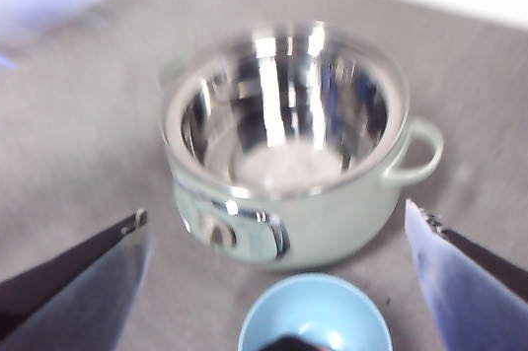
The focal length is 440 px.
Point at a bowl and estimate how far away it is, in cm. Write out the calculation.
Position in the image: (354, 325)
Opposite edges: (243, 323), (386, 323)
Size in pixels = 386 - 243 = 143 px
Real size ≈ 11.7 cm
Depth = focal length × real size / size in pixels = 440 × 11.7 / 143 = 36.0 cm
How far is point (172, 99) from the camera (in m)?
0.447
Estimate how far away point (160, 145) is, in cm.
59.4
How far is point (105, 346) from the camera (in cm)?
10.3
